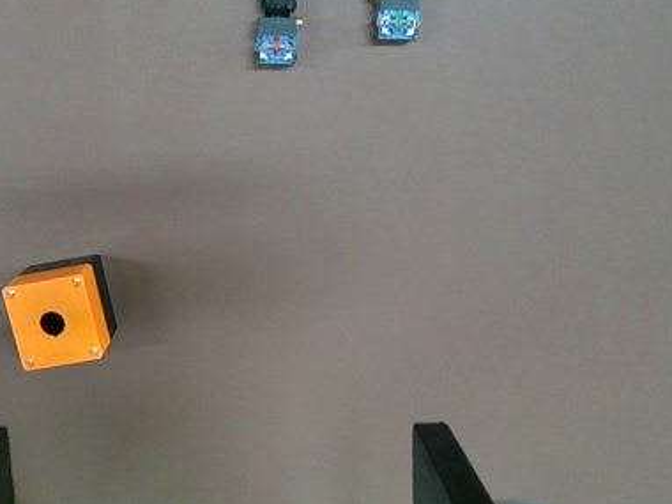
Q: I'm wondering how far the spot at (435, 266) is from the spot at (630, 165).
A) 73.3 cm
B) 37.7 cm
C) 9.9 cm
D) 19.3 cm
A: D)
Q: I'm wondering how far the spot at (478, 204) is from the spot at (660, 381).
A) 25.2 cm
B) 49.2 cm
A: A)
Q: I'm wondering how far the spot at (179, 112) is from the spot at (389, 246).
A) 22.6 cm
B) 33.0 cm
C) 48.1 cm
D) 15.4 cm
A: A)
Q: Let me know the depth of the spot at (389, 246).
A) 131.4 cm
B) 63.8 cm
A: B)
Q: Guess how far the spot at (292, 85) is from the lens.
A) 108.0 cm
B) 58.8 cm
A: B)
